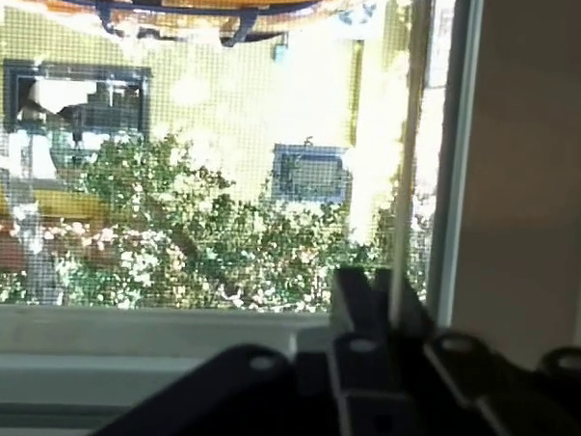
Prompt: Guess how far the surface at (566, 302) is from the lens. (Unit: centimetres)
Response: 19 centimetres

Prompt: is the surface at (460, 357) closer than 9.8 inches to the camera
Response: yes

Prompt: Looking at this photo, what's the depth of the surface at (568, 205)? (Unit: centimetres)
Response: 19 centimetres

